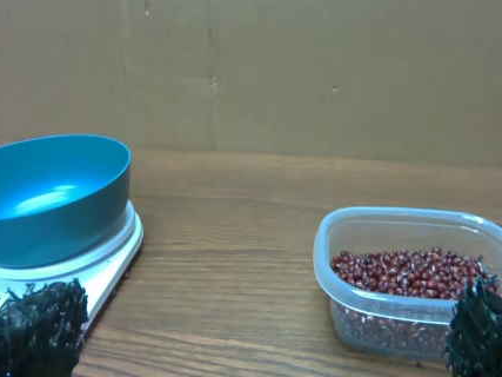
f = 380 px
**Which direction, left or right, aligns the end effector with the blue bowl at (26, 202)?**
Confirmed: left.

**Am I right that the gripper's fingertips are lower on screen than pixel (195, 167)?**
Yes.

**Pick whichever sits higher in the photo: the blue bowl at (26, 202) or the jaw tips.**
The blue bowl at (26, 202) is higher in the photo.

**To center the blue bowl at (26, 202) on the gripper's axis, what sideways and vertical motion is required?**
Shift 0.264 m to the left and 0.134 m down.

